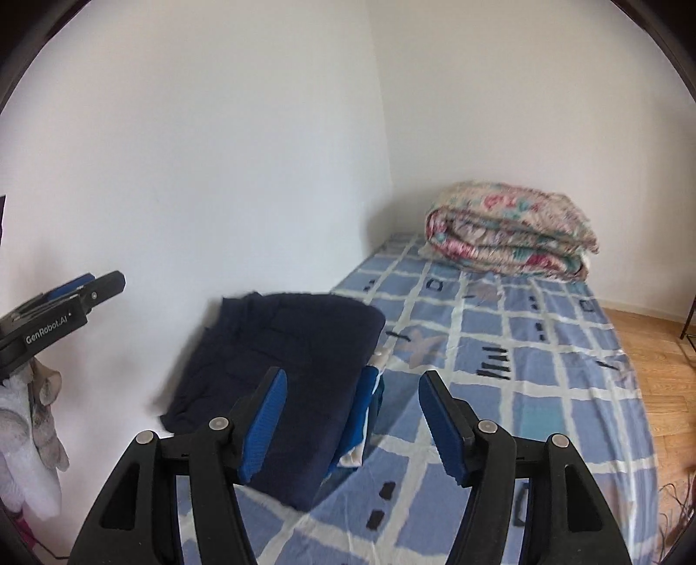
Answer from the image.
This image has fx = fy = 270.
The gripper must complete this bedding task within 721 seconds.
[request] How far back from the lens is the floral quilt located at (509,230) in inches?
[reply] 32.9 in
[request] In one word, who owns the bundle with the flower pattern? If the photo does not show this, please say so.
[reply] Unknown
[request] Work out how far the point at (349,129) is from the camera's viewpoint. In inches, please.
[reply] 36.7 in
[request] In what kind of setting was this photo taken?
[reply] An indoor bedroom
[request] depth of the point at (253,164)
In inches, please.
[reply] 22.7 in
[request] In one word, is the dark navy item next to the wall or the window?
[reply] Wall
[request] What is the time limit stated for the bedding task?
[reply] 721 seconds
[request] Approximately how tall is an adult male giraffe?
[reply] An adult male giraffe is typically about 5 to 5.5 metres tall.
[request] Compare the point at (182,391) with the point at (417,284): which one is closer to the camera?
[reply] The point at (182,391)
